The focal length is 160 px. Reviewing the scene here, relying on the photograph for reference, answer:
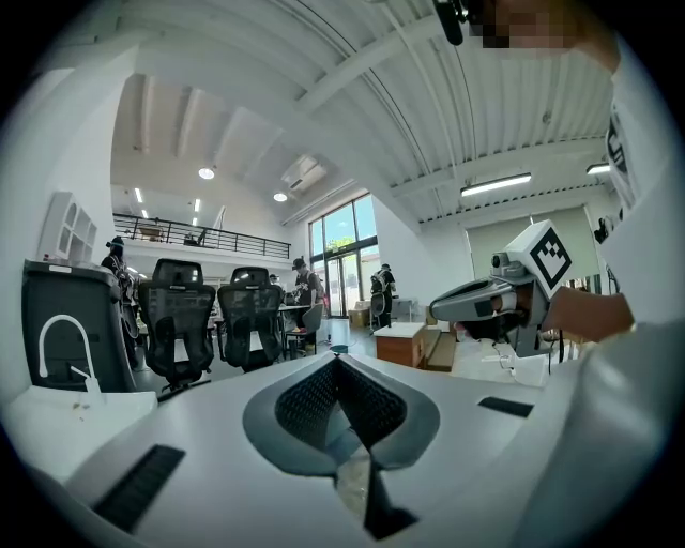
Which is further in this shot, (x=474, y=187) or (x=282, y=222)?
(x=282, y=222)

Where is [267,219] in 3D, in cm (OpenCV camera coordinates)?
(-318.4, -238.5, 654.9)

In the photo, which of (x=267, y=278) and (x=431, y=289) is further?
(x=431, y=289)

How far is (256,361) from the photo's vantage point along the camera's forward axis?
1.097 metres

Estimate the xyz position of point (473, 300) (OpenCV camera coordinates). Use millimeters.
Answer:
(154, 30, 154)

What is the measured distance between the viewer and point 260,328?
4.006 feet

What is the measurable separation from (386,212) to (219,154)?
226.16 inches

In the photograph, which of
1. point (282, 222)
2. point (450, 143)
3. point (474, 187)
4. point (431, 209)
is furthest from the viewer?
point (282, 222)

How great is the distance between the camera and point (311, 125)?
110.5cm

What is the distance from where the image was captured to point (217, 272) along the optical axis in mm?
4841

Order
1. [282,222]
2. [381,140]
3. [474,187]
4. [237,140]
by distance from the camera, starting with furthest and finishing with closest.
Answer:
[282,222], [237,140], [474,187], [381,140]

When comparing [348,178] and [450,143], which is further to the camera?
[348,178]

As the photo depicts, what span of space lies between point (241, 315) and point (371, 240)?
4.526 m

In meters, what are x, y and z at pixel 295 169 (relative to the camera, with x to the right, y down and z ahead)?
(-1.437, -3.448, 4.681)

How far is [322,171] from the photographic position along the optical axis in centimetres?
506.1

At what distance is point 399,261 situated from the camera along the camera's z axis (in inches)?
166.99

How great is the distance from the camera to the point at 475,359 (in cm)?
191.3

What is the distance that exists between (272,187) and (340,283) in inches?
192.35

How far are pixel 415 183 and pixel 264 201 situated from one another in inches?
251.38

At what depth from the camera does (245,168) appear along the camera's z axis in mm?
4732

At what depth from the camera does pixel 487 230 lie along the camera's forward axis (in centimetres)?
301.7

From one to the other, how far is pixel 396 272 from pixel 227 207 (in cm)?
641.6

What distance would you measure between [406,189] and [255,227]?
5994 millimetres
